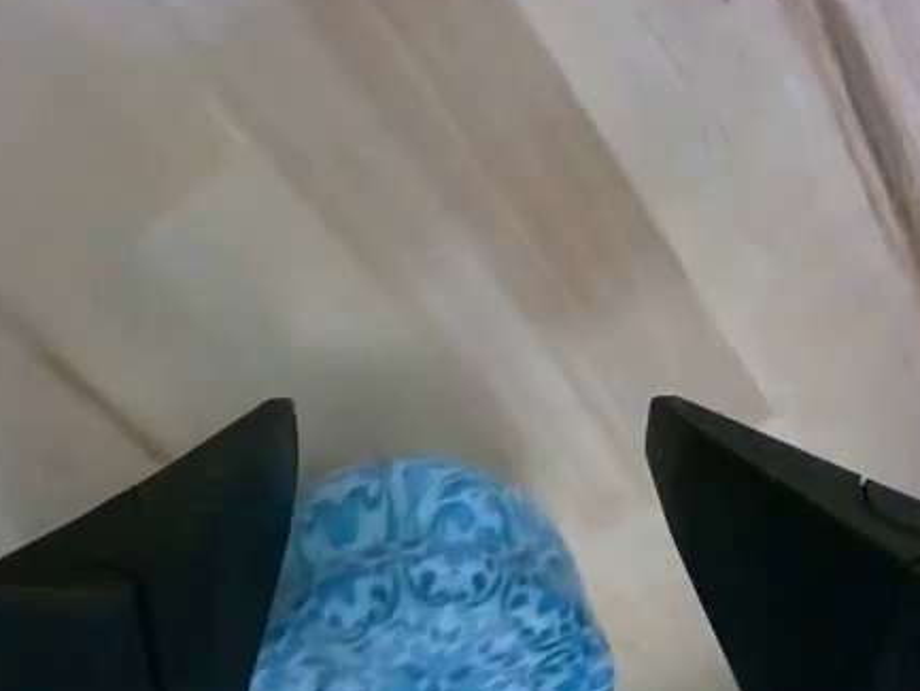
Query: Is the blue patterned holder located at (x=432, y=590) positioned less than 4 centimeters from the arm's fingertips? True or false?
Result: True.
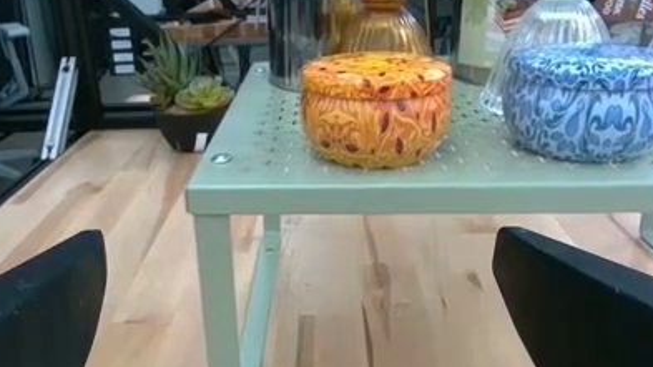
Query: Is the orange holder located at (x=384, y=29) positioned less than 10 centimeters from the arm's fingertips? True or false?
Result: False.
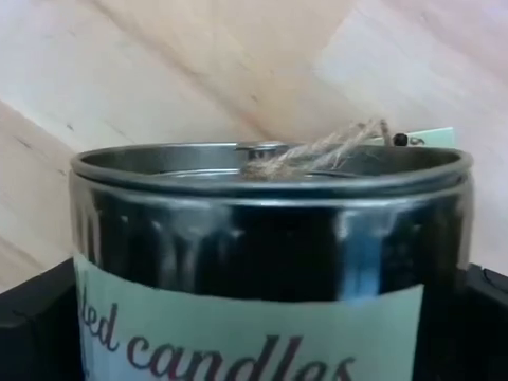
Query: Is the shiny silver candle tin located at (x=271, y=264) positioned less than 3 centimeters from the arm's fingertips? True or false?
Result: False.
